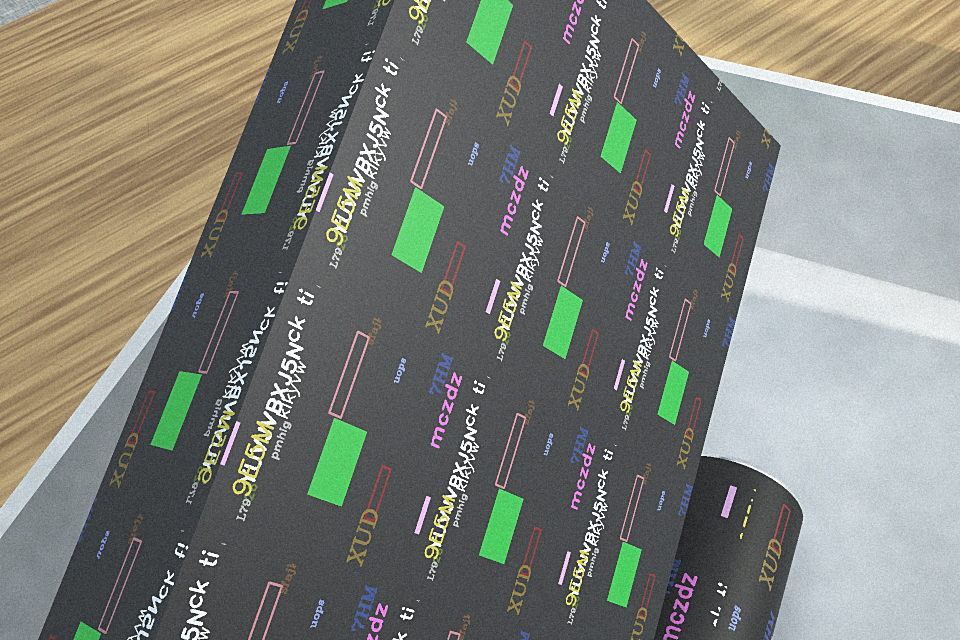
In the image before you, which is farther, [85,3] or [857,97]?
[85,3]

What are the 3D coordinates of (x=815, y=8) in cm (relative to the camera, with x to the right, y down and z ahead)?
(23.7, -22.0, 72.2)

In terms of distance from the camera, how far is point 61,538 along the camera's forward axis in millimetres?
405

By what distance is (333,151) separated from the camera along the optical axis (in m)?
0.26

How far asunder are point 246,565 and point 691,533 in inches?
8.81

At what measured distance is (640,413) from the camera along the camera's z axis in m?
0.35

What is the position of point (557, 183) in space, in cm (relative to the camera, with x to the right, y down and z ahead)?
(2.4, -4.2, 31.5)

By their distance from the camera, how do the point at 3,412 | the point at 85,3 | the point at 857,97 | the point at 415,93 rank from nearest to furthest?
1. the point at 415,93
2. the point at 857,97
3. the point at 3,412
4. the point at 85,3

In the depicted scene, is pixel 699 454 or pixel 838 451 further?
pixel 838 451

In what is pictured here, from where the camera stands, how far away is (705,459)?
435 millimetres

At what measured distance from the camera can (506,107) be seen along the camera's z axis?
0.977 ft

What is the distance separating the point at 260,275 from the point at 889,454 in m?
0.36

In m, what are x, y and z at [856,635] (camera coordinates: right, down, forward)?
(0.166, 0.139, 0.450)

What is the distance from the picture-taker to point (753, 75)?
19.71 inches

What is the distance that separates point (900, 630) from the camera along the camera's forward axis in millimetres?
450

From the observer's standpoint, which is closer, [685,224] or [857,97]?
[685,224]

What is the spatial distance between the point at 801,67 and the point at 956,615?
380mm

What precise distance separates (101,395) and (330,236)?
0.20 metres

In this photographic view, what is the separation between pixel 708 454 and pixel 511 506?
0.16m

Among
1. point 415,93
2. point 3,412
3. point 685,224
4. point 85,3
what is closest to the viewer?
point 415,93

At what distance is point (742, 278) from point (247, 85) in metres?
0.43

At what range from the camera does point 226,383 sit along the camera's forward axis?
24.8cm

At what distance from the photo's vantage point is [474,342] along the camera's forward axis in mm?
292
